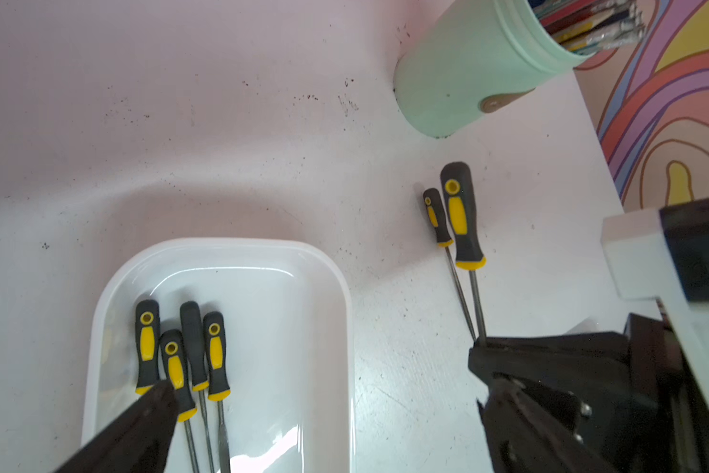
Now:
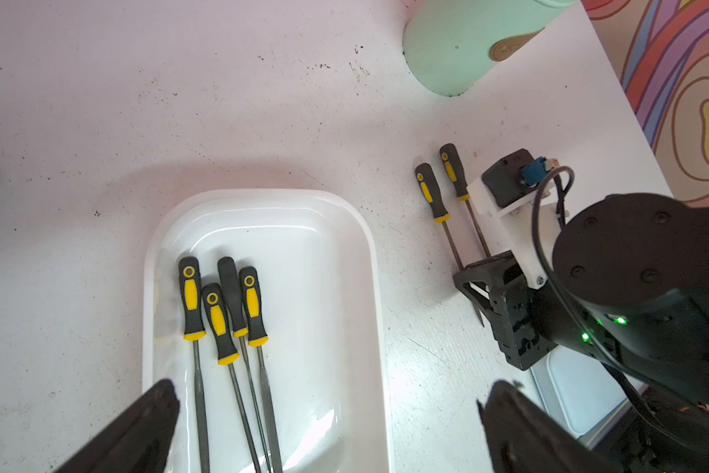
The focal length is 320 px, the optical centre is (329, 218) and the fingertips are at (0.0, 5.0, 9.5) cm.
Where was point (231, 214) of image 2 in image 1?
[199, 255]
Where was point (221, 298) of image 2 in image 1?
[181, 348]
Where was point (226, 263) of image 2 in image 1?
[190, 309]
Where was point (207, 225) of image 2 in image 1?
[171, 267]
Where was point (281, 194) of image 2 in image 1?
[256, 245]
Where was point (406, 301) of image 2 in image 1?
[379, 349]
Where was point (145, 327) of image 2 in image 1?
[90, 380]
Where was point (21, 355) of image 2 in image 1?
out of view
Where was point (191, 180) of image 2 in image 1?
[157, 213]
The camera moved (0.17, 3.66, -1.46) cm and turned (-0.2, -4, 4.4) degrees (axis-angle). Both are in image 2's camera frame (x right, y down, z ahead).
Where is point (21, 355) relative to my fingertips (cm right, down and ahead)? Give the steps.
Match in image 1: out of view, so can't triangulate
Depth by eye ≈ 23.1 cm
Right of the camera ≈ -22.4 cm
Down from the camera ≈ 9.3 cm
Offset = (right, down, depth) − fingertips = (-22.4, 9.3, 23.1) − (0.0, 5.0, 9.5) = (-22.4, 4.3, 13.6) cm
Between the fingers? no
